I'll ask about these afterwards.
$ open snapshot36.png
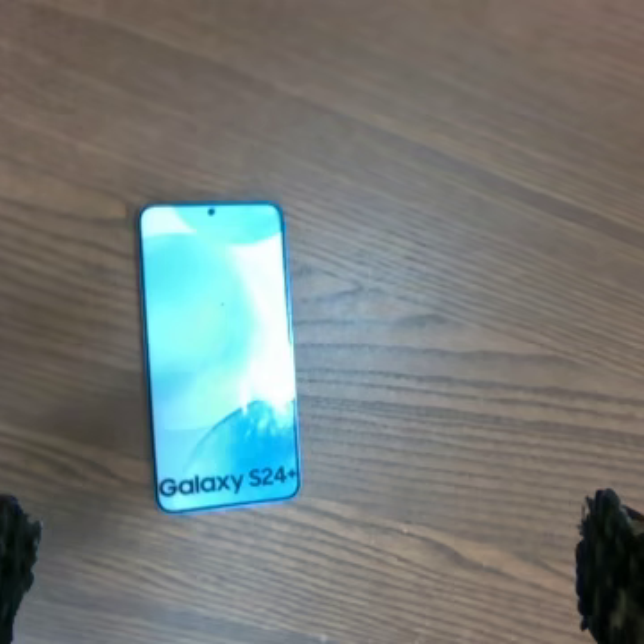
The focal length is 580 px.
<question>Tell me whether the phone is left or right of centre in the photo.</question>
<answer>left</answer>
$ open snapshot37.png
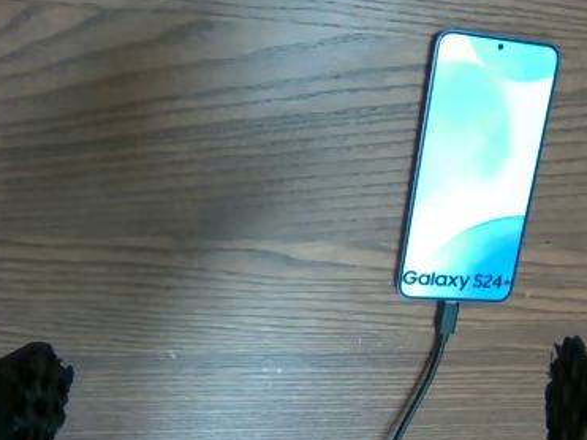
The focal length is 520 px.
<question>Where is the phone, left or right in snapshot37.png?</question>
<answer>right</answer>
